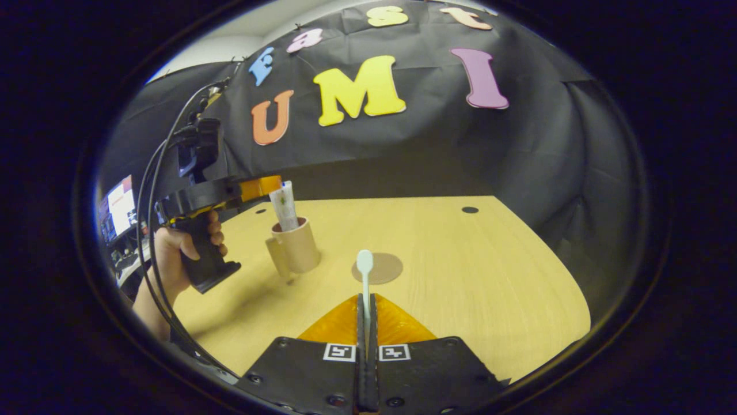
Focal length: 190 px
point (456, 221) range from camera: 46.3 centimetres
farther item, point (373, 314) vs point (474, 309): point (474, 309)
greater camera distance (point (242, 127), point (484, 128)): point (242, 127)
